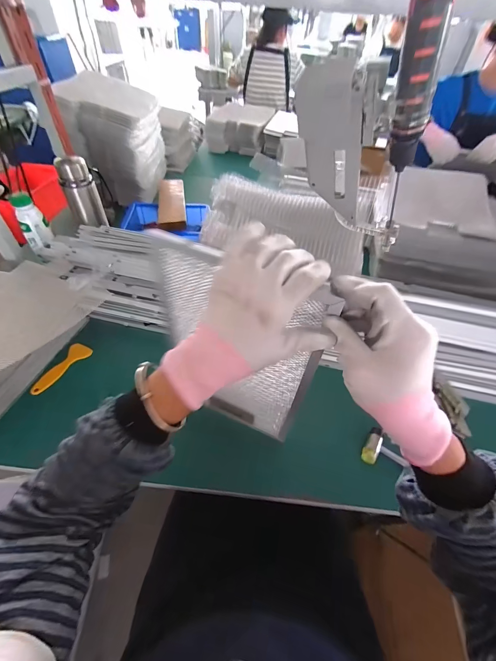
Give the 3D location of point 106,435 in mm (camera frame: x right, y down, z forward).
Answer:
(-123, 91, 254)

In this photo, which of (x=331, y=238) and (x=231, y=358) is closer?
(x=231, y=358)

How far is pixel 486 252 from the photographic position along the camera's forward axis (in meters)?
0.717

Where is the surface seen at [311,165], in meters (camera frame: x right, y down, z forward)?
(0.081, -0.209, 0.370)

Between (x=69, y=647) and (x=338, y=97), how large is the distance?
511mm

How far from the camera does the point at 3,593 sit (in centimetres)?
20.2

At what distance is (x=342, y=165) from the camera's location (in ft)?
1.209

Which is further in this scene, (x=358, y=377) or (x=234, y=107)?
(x=234, y=107)

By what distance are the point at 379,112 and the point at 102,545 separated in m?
1.422

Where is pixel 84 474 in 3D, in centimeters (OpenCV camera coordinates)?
(-14.0, 12.3, 25.0)

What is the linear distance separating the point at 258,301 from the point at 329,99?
229mm

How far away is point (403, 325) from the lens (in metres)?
0.208

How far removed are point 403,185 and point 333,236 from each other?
343 millimetres

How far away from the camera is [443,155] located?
1290 mm

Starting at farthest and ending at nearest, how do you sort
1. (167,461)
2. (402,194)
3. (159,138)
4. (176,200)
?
(159,138)
(176,200)
(402,194)
(167,461)

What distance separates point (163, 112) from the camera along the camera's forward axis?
1278 mm

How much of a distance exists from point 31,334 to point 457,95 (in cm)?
196.3

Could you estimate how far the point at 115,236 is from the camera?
0.684m

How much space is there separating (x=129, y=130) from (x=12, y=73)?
301mm

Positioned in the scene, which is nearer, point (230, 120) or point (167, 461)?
point (167, 461)

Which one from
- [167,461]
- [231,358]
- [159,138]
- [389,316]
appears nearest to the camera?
[389,316]

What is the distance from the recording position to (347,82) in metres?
0.278

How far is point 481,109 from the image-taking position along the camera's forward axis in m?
1.353
